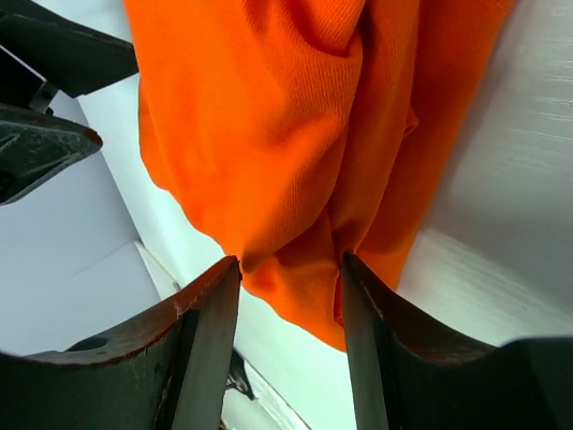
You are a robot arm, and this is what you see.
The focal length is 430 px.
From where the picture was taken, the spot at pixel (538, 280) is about 12 cm away.
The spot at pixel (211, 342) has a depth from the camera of 10 cm.
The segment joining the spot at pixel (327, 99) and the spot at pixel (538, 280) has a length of 8 cm.
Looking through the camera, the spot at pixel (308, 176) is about 11 cm away.
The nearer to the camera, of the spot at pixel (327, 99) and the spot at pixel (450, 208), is the spot at pixel (327, 99).
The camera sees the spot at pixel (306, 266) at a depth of 15 cm.
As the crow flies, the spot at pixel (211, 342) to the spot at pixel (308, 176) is 5 cm.
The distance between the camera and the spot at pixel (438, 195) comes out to 14 cm.
